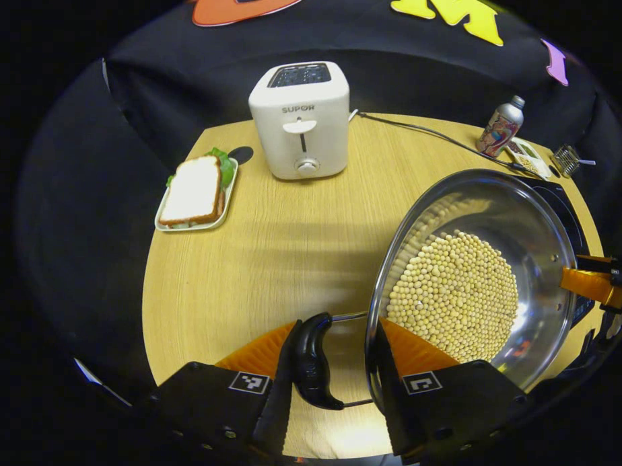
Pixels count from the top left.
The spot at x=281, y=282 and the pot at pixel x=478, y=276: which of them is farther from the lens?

The spot at x=281, y=282.

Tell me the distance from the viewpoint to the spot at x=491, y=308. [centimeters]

About 15.5 cm.

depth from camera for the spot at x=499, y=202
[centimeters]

About 15.1 cm.

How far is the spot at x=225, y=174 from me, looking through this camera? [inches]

About 12.5 in.

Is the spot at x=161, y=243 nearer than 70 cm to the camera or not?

Yes.

